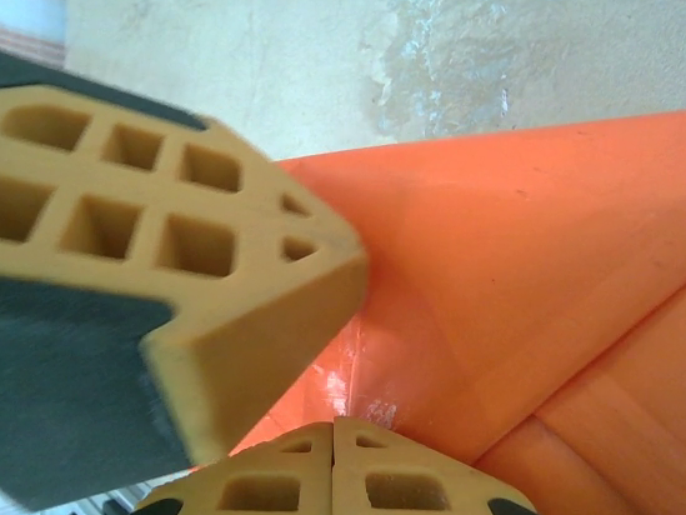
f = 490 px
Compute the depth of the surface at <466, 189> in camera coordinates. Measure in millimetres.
77 millimetres

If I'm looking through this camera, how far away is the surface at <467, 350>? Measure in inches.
3.0 inches

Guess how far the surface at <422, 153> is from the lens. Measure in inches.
3.3 inches

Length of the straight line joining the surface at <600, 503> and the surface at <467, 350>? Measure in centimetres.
2.6 centimetres

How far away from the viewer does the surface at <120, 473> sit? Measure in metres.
0.072 metres

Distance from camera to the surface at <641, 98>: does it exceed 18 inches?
No

